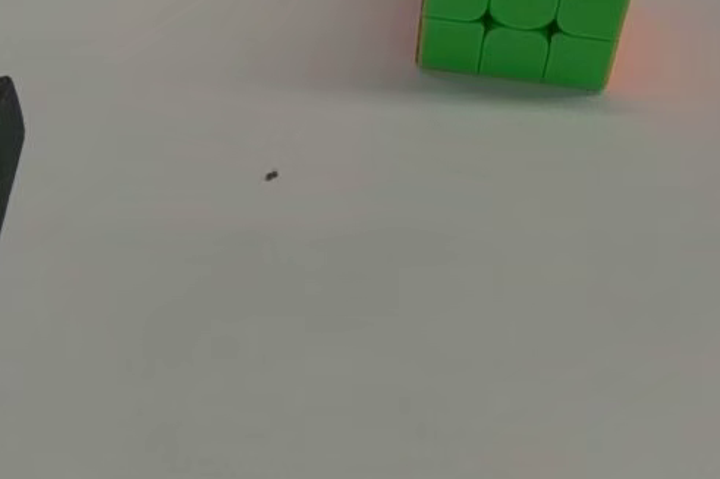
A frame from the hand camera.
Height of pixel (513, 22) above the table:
0.8 inches
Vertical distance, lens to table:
6.8 inches
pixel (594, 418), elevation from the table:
0.0 inches
